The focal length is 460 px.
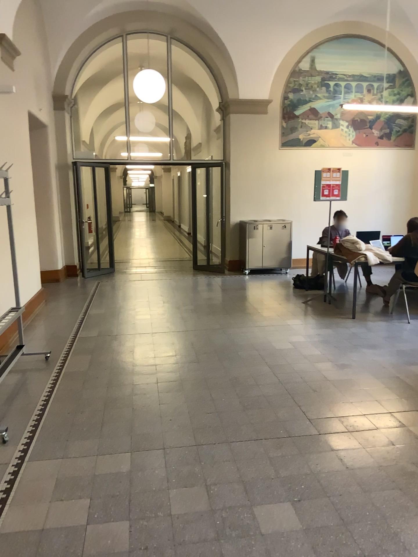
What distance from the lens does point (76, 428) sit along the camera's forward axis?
3.04 meters

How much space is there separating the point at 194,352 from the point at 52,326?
1626 millimetres

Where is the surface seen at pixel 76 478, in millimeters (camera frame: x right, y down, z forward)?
(-717, 1122, 2510)

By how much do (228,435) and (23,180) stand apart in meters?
2.84

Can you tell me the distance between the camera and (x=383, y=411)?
10.6 ft

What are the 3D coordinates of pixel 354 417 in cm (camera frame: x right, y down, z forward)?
(100, 99, 315)

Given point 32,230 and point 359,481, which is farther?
point 32,230

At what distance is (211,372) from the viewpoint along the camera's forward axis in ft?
13.1

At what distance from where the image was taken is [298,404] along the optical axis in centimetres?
336

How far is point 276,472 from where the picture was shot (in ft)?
8.39

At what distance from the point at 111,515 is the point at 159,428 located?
84 cm

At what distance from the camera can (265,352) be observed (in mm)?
4441

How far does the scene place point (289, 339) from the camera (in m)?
4.79

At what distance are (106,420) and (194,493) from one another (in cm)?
100

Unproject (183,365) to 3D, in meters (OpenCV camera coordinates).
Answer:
(-0.23, 0.84, 4.15)

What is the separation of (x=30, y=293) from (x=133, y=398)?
1747mm

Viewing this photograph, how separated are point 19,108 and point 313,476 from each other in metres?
3.72

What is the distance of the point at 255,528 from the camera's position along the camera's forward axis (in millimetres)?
2145

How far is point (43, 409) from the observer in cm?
330
